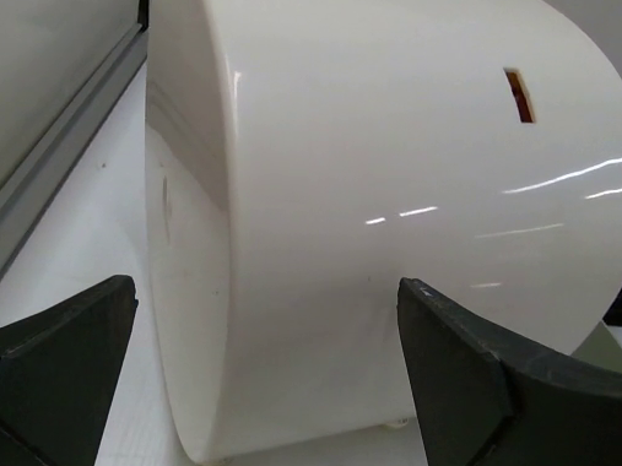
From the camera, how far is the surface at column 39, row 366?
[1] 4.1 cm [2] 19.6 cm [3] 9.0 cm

3

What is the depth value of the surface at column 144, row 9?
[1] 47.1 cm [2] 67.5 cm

2

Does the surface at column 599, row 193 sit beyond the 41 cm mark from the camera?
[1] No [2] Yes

1

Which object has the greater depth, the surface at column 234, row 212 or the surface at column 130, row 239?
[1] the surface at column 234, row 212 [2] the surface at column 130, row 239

2

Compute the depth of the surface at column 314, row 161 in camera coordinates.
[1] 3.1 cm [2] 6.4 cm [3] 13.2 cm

3

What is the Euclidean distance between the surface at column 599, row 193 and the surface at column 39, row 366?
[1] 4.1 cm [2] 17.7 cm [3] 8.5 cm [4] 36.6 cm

2

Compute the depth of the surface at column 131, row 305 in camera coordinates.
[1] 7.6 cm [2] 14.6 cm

2

